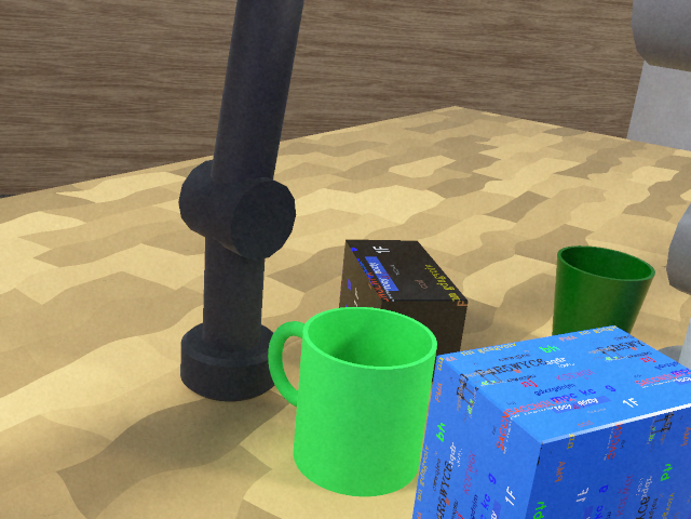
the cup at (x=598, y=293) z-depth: 605 mm
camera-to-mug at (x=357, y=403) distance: 445 mm
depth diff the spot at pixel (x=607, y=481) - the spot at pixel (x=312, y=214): -707 mm
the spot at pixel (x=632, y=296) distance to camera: 605 mm
